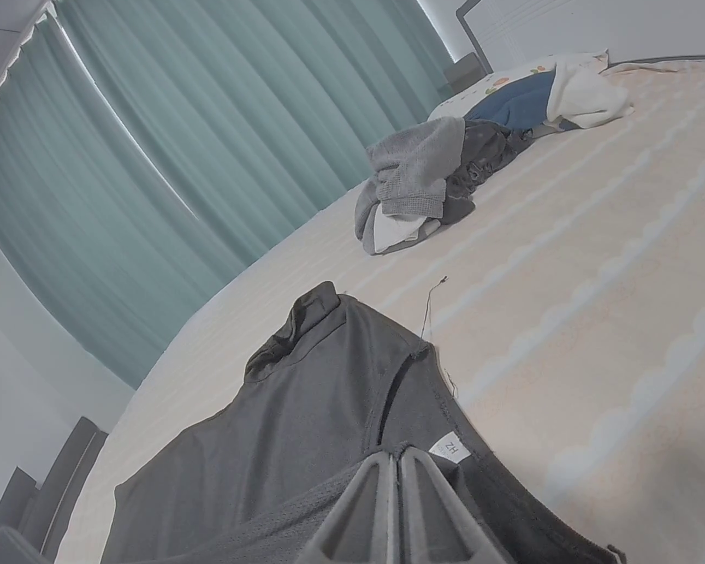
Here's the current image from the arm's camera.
Q: Q: distance between the surface at (x=478, y=232) and the surface at (x=304, y=488)?
A: Around 30.2 cm.
Q: Need depth of the surface at (x=374, y=96) from the camera.
A: Around 140.8 cm.
Q: the depth at the surface at (x=477, y=492)?
A: Around 10.1 cm.
